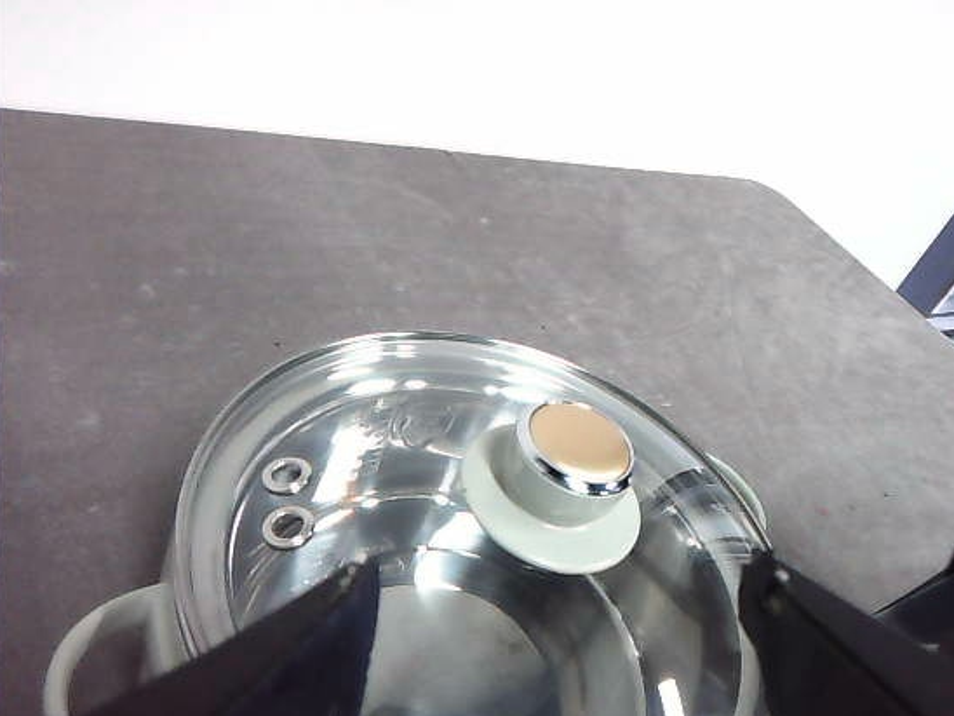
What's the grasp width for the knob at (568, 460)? 5.6 cm
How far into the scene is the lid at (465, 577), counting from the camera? 40.7 cm
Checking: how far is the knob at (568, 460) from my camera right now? 25.6 cm
